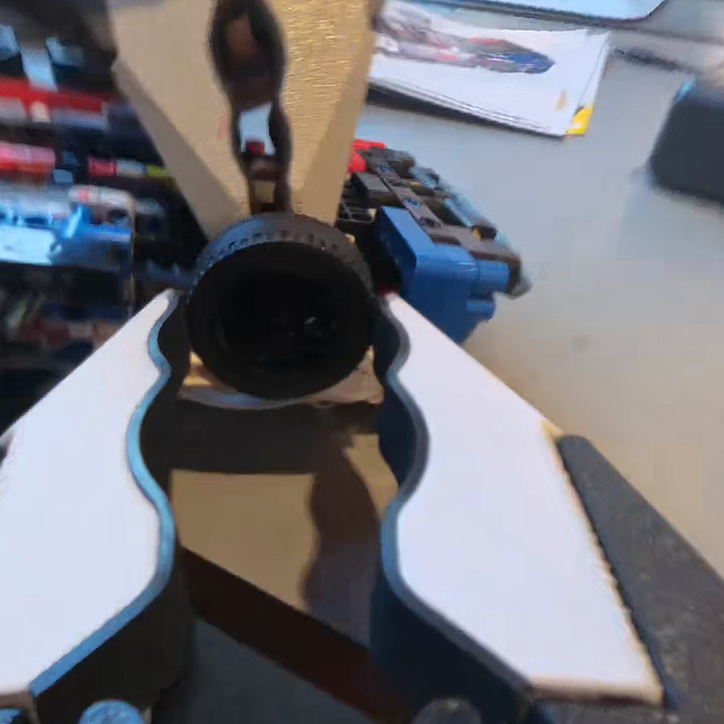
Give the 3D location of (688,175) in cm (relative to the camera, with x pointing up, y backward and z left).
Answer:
(8.6, -32.1, -14.6)

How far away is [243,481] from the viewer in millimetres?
171

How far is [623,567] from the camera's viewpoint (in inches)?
3.12

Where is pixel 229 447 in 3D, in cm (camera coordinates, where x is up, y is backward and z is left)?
(-2.4, -17.9, 3.9)

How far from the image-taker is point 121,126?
0.656 ft

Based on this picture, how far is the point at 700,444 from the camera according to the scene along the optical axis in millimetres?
202

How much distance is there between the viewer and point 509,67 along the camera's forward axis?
462mm

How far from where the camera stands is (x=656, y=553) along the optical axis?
82 millimetres

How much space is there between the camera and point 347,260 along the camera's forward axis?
13.7cm

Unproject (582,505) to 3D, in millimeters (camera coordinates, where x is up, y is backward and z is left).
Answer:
(-18, -87, -27)

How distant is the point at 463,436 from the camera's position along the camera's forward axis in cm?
9.7

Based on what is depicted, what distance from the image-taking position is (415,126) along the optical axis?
1.231 feet
